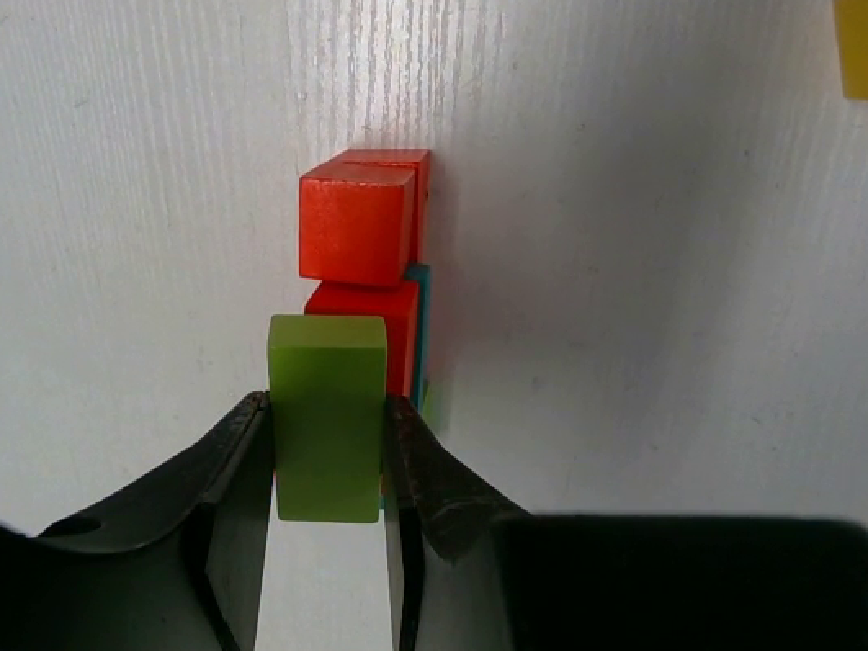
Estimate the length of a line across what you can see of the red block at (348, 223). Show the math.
Physical span ~ 2.6 cm
Endpoints: (300, 219), (409, 228)
Span in pixels = sqrt((409 - 300)**2 + (228 - 219)**2) = 109 px
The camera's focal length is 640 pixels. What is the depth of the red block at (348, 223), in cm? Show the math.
Depth = focal length * physical span / span in pixels = 640 * 2.6 / 109 = 15.3 cm
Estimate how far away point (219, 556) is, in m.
0.084
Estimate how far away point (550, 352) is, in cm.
20.4
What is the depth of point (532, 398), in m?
0.211
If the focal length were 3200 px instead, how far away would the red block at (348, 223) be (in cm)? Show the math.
Depth = focal length * physical span / span in pixels = 3200 * 2.6 / 109 = 76.3 cm
